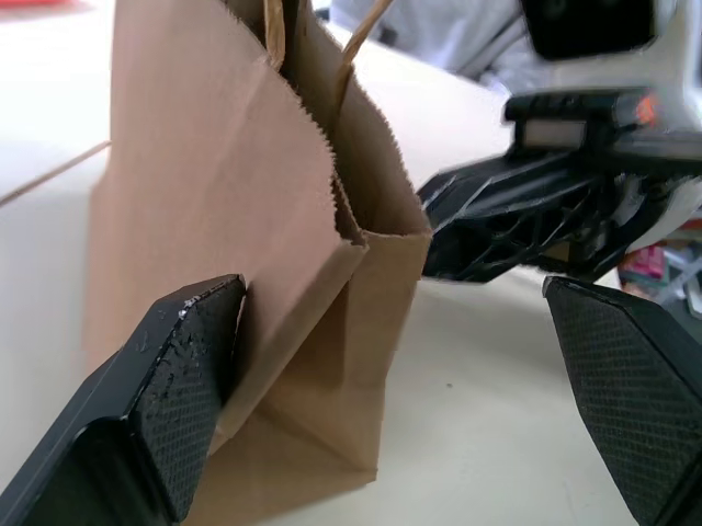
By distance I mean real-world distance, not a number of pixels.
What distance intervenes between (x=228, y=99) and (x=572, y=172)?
9.5cm

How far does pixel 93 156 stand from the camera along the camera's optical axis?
25.2 cm

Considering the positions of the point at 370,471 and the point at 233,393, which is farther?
the point at 370,471

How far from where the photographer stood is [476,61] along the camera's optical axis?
75.5cm

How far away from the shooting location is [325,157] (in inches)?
3.06

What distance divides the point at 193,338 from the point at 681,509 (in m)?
0.078

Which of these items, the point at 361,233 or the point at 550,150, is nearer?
the point at 361,233

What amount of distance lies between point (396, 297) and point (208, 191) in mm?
53

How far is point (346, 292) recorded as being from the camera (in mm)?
86

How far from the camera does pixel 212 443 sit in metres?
0.085

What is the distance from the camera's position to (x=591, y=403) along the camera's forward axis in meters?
0.082

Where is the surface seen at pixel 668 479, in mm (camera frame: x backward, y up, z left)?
(-62, -32, -45)

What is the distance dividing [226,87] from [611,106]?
10.3 cm

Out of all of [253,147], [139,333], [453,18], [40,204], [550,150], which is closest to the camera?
[139,333]

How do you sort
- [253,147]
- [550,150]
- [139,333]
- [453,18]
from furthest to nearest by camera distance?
[453,18]
[550,150]
[253,147]
[139,333]

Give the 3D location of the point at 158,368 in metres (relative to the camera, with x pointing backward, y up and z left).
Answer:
(-0.060, -0.015, 0.027)

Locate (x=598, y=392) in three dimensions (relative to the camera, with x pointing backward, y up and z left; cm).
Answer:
(-7.9, -2.4, -4.5)

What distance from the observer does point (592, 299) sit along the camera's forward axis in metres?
0.081

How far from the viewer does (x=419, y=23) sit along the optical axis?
73.3 centimetres

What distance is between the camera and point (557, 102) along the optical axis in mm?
130

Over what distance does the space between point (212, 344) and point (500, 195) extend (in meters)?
0.080

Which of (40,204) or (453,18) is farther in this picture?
(453,18)
